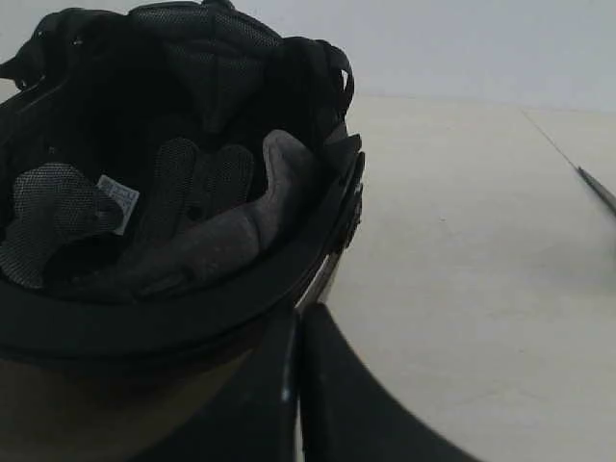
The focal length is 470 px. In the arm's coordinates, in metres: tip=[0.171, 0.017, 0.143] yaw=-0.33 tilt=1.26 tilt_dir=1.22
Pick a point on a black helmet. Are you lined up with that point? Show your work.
Black helmet: at (184, 192)
Spot straight below the gripper: below the image
Offset right in the image ~ -0.082 m
Offset up in the image ~ 0.222 m
Image right, in the arm's axes = (cos(yaw), sin(yaw)) = (cos(-0.33), sin(-0.33)) = (0.946, -0.324)
Image up, in the arm's axes = (-sin(yaw), cos(yaw)) = (0.324, 0.946)
Move = offset right * image right + offset up * image up = -0.082 * (0.946, -0.324) + 0.222 * (0.324, 0.946) = (-0.006, 0.237) m
Target = tip + move = (0.171, 0.017) + (-0.006, 0.237) = (0.165, 0.254) m
Distance to move = sqrt((-0.006)**2 + 0.237**2) = 0.237 m
Lined up (within 0.02 m)? 0.237 >= 0.02, so no
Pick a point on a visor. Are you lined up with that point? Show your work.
Visor: at (107, 405)
Spot straight below the gripper: below the image
Offset right in the image ~ -0.098 m
Offset up in the image ~ 0.070 m
Image right, in the arm's axes = (cos(yaw), sin(yaw)) = (cos(-0.33), sin(-0.33)) = (0.946, -0.324)
Image up, in the arm's axes = (-sin(yaw), cos(yaw)) = (0.324, 0.946)
Move = offset right * image right + offset up * image up = -0.098 * (0.946, -0.324) + 0.070 * (0.324, 0.946) = (-0.070, 0.098) m
Target = tip + move = (0.171, 0.017) + (-0.070, 0.098) = (0.101, 0.115) m
Distance to move = sqrt((-0.070)**2 + 0.098**2) = 0.120 m
Lined up (within 0.02 m)? 0.120 >= 0.02, so no
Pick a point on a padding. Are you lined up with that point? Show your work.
Padding: at (193, 217)
Spot straight below the gripper: below the image
Offset right in the image ~ -0.073 m
Offset up in the image ~ 0.206 m
Image right, in the arm's axes = (cos(yaw), sin(yaw)) = (cos(-0.33), sin(-0.33)) = (0.946, -0.324)
Image up, in the arm's axes = (-sin(yaw), cos(yaw)) = (0.324, 0.946)
Move = offset right * image right + offset up * image up = -0.073 * (0.946, -0.324) + 0.206 * (0.324, 0.946) = (-0.002, 0.219) m
Target = tip + move = (0.171, 0.017) + (-0.002, 0.219) = (0.169, 0.236) m
Distance to move = sqrt((-0.002)**2 + 0.219**2) = 0.219 m
Lined up (within 0.02 m)? 0.219 >= 0.02, so no
